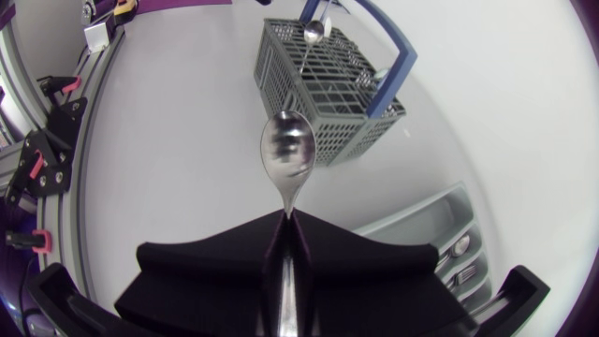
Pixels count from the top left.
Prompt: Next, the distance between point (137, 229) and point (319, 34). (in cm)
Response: about 35.3 cm

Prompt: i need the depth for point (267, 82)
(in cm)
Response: about 31.9 cm

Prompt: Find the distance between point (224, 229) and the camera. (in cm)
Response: about 23.4 cm

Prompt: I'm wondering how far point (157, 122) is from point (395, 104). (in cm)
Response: about 34.2 cm

